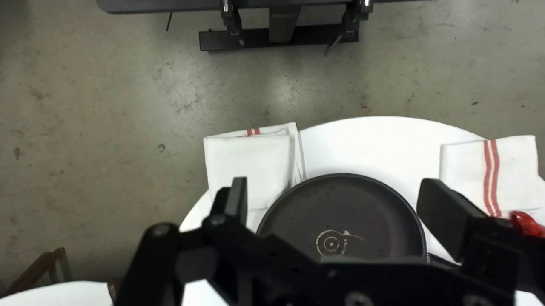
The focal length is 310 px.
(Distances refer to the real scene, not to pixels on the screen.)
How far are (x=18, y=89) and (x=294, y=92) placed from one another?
3.781 feet

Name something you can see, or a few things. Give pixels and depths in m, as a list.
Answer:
- pan [362, 212]: 0.604 m
- flatter striped cloth [489, 174]: 0.582 m

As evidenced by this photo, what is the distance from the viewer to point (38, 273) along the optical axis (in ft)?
4.318

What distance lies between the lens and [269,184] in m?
0.576

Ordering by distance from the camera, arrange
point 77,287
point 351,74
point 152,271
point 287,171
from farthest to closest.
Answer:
point 351,74 > point 77,287 > point 287,171 > point 152,271

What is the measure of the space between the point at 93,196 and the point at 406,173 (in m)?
1.322

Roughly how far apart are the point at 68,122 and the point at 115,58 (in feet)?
1.128

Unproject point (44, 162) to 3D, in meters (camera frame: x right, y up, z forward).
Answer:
(-0.992, -0.040, 1.361)

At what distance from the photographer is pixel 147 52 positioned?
128.4 centimetres

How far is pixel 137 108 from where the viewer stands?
1.320m

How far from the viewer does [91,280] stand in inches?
57.43

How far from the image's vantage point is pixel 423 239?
1.826 ft

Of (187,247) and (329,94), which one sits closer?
(187,247)

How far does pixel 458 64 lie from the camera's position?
126.9 cm

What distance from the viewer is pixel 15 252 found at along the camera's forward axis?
1430mm

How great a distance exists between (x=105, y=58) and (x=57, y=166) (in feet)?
1.714

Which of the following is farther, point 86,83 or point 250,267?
point 86,83

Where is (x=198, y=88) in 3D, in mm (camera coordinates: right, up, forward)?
(-306, 272, 1301)
